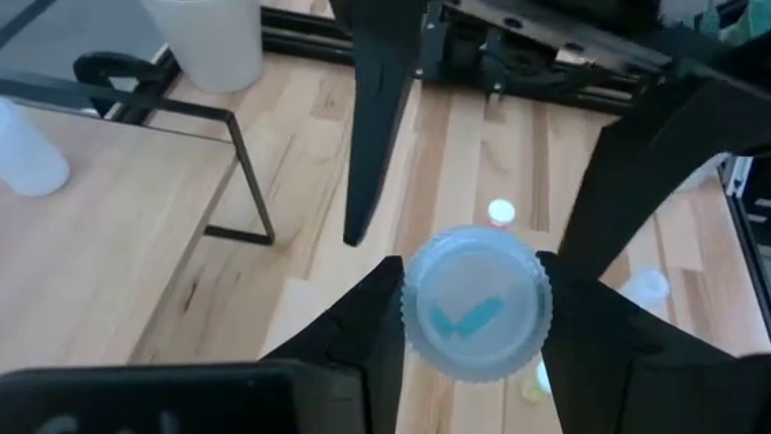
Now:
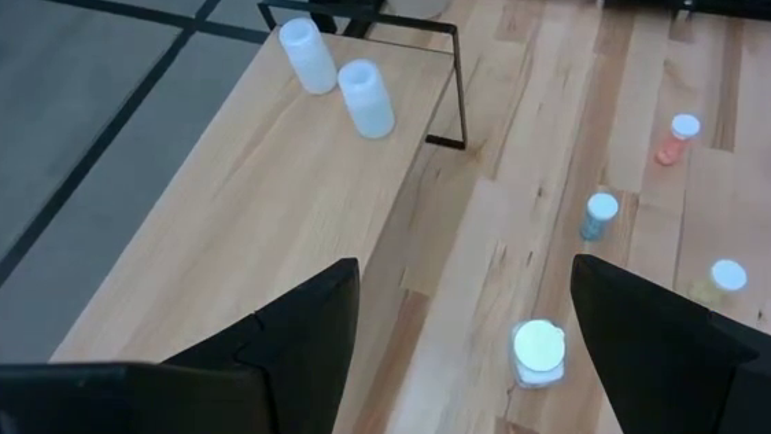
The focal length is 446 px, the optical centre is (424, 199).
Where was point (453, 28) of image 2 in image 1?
[229, 114]
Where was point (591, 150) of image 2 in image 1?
[414, 237]
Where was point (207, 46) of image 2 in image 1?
out of view
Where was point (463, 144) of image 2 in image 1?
[268, 239]
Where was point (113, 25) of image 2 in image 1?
out of view
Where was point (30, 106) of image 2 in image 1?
out of view
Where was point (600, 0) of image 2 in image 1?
[417, 80]
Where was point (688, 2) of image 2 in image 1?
[497, 86]
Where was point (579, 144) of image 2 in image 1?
[402, 232]
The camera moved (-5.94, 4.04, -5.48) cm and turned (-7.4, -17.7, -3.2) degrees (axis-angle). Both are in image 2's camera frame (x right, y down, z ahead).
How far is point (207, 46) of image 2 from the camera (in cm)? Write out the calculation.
Same point in image 1: out of view, so can't triangulate
Estimated depth ≈ 186.1 cm
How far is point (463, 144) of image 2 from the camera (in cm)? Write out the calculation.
Same point in image 1: (268, 239)
Lens distortion: small
Corrected for the turn = (268, 239) rotated by (7.4, 17.7, 3.2) degrees = (412, 176)
Shift in x = 412 - 463 = -51 px
Pixels from centre = 412 - 424 = -12 px
Depth = (focal length × move right - pixels from centre × move ahead) / shift = (446 × (-5.94) - (-12) × (-5.48)) / (-51) = (-2649.24 - 65.76) / (-51) = -2715 / (-51) = 53.2 cm
